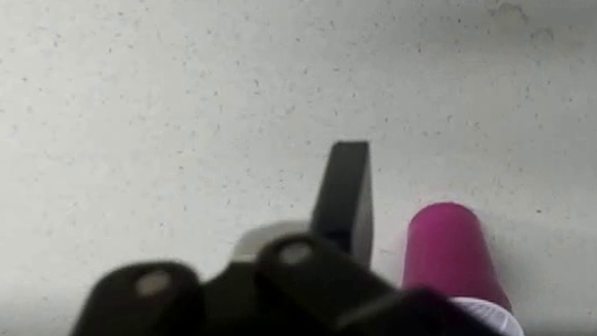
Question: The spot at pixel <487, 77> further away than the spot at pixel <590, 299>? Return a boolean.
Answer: false

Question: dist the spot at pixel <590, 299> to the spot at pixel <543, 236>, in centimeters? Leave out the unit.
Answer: 8.7

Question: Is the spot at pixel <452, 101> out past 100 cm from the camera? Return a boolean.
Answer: false

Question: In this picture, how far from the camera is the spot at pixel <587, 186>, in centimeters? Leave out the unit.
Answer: 60.3

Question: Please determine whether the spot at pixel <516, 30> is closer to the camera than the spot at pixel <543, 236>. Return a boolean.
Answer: true

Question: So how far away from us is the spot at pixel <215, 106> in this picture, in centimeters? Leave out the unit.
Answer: 58.5

